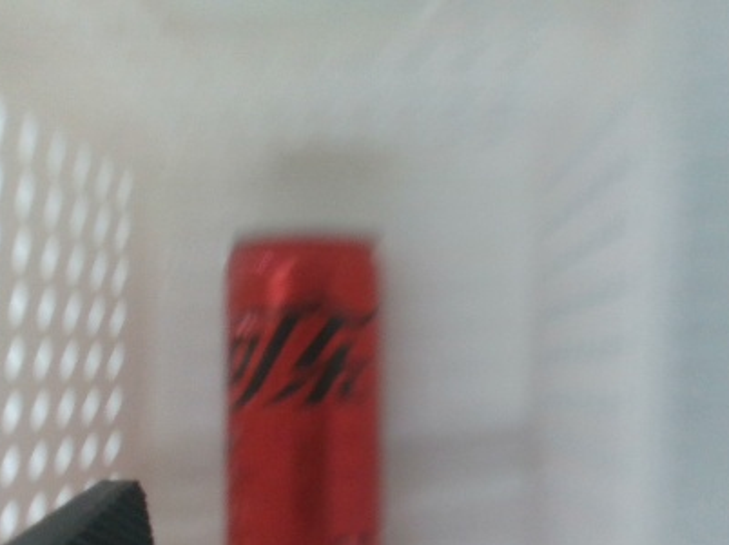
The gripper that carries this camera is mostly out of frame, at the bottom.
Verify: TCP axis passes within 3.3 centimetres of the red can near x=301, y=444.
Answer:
No
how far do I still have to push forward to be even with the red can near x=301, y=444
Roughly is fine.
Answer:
13 centimetres
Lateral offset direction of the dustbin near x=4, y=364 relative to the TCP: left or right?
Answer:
Left
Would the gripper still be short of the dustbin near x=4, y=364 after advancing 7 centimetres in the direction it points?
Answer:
Yes
